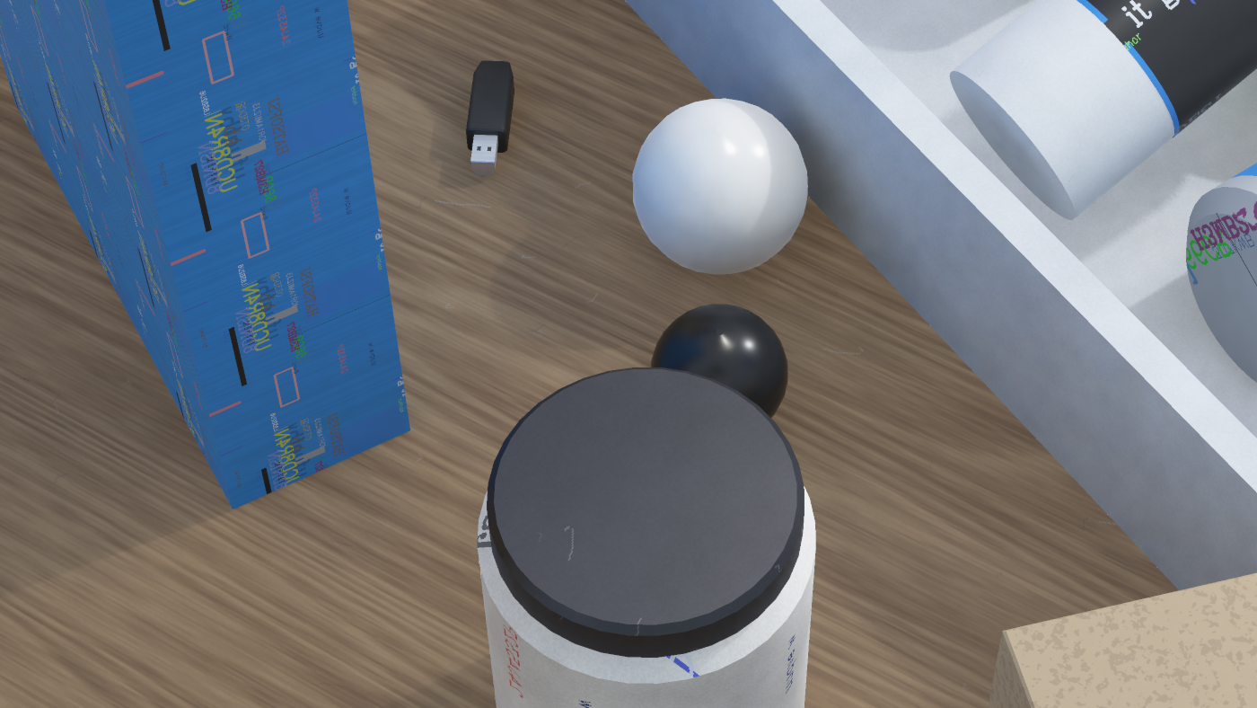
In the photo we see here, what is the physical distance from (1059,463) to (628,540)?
0.687 ft

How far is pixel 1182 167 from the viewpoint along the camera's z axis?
918mm

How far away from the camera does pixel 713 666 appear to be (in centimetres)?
69.4

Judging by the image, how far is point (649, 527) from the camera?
0.70 meters

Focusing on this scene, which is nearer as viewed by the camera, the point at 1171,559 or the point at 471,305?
the point at 1171,559

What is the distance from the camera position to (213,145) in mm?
719

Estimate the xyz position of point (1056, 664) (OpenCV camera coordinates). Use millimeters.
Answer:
(113, 82, 722)

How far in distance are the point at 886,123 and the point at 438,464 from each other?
175 millimetres

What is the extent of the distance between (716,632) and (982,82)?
0.752 feet

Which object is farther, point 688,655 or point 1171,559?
point 1171,559

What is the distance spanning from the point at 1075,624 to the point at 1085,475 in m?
0.12

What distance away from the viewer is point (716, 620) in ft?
2.24

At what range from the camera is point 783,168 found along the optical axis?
0.86 metres

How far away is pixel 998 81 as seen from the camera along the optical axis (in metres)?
0.83

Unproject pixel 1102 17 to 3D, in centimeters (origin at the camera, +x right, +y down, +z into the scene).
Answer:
(14.4, -10.2, 82.9)

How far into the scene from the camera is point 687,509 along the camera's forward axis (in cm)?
69.9

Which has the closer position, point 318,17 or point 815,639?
point 318,17

